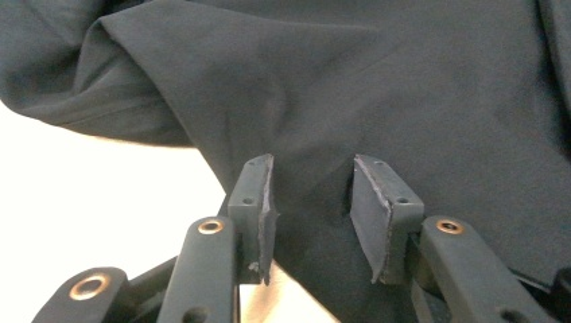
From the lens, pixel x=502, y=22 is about 163mm away.
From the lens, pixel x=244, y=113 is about 125mm away.
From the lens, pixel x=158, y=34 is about 143mm away.
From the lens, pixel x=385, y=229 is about 76mm away.
